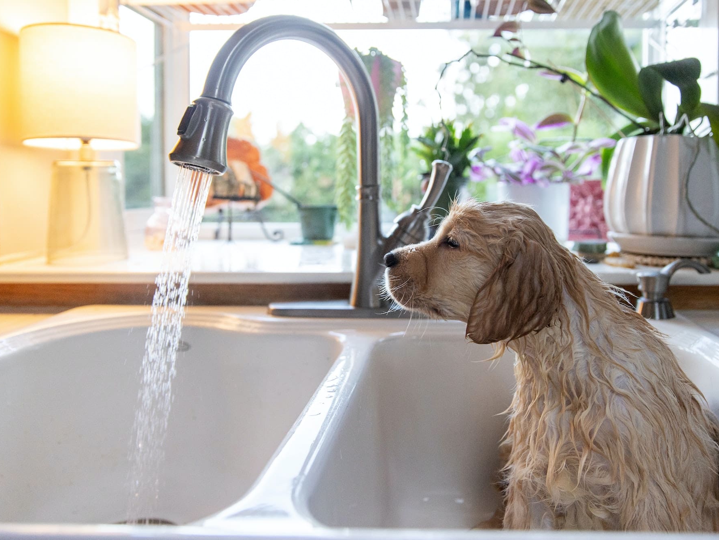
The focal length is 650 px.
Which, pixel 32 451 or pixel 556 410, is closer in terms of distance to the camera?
pixel 556 410

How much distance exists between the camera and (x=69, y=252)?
3.94 ft

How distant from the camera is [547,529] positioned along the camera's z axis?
2.15 feet

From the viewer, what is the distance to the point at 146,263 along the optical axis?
4.09 ft

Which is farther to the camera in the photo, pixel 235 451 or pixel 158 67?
pixel 158 67

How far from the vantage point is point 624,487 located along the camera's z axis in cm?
60

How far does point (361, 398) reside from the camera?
71 centimetres

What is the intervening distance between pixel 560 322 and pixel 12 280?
3.02ft

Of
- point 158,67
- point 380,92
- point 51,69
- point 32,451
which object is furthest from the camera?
point 158,67

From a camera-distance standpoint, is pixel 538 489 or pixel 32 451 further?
pixel 32 451

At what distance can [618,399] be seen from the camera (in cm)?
62

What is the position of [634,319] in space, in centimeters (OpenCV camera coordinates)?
(29, 5, 68)

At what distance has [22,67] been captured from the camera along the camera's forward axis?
1.17 m

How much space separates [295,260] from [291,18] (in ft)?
1.84

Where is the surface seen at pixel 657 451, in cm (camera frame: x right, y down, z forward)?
(28, 17, 61)

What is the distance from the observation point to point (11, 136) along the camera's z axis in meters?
1.22

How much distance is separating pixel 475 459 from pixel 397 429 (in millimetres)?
129

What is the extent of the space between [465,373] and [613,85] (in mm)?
617

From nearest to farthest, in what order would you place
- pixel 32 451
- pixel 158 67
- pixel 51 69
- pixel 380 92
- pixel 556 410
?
pixel 556 410
pixel 32 451
pixel 51 69
pixel 380 92
pixel 158 67

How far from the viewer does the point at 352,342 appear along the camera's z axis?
2.89ft

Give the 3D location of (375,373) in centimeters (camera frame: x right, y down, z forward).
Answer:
(2, 14, 87)

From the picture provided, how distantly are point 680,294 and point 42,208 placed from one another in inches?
47.8

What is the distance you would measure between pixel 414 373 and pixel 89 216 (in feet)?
2.28
